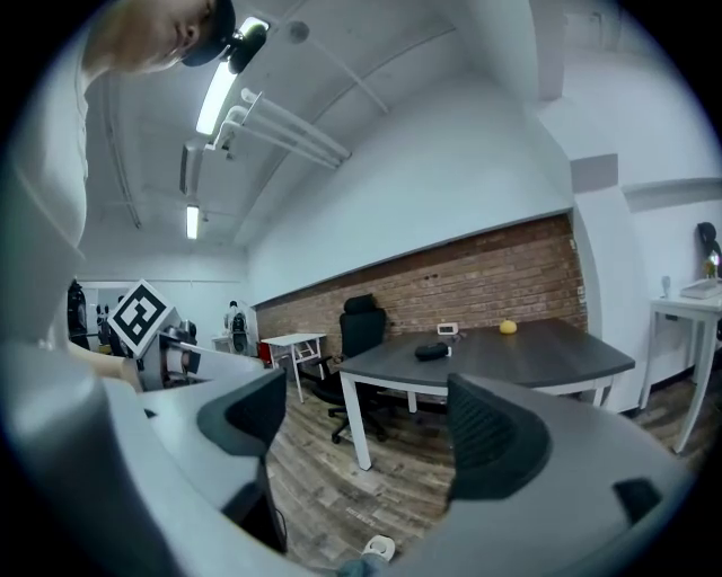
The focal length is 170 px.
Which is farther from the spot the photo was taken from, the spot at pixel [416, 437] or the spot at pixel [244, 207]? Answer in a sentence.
Between the spot at pixel [416, 437] and the spot at pixel [244, 207], the one lying at greater depth is the spot at pixel [244, 207].

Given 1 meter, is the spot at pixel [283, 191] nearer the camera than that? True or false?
False

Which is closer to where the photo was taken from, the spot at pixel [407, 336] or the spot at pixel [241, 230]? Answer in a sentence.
Depth-wise, of the spot at pixel [407, 336] and the spot at pixel [241, 230], the nearer is the spot at pixel [407, 336].

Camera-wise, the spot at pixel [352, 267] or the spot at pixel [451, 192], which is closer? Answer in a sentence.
In this photo, of the spot at pixel [352, 267] and the spot at pixel [451, 192], the one closer to the camera is the spot at pixel [451, 192].

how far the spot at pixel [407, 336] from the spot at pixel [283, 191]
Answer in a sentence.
Between the spot at pixel [407, 336] and the spot at pixel [283, 191], the distance is 2.94 meters.

